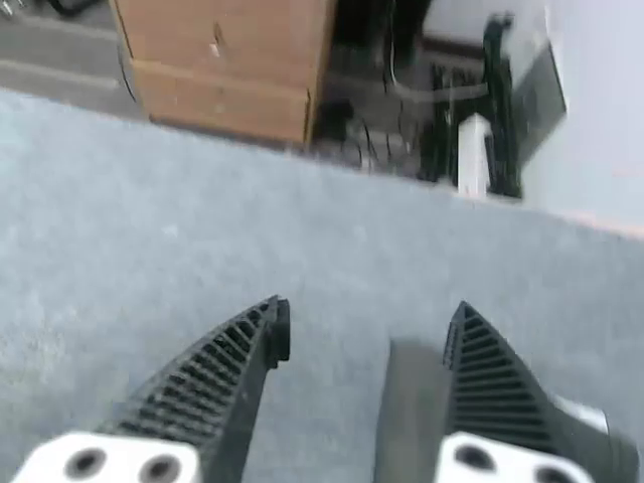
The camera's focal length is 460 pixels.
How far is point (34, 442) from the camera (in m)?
0.328
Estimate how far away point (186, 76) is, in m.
1.213
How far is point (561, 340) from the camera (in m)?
0.385
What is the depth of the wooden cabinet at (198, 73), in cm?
125.1
